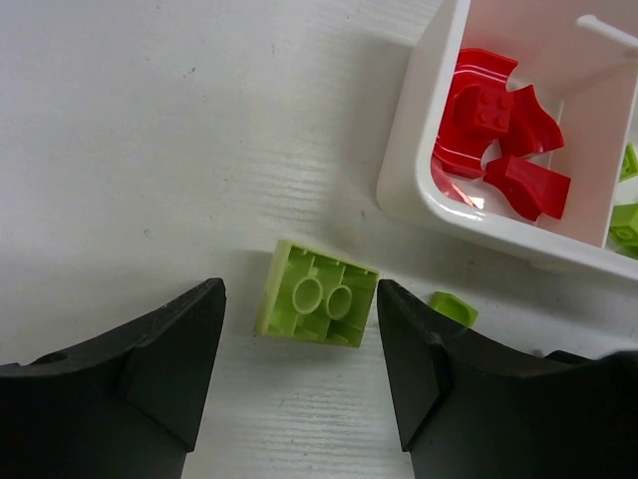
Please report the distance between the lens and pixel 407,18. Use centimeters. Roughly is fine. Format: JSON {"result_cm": 18}
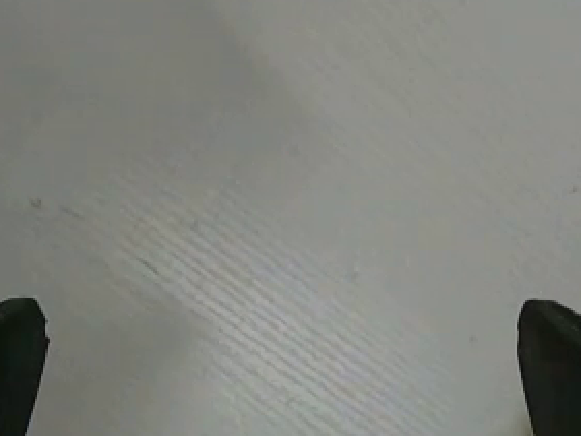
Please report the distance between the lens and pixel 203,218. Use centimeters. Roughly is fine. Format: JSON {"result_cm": 22}
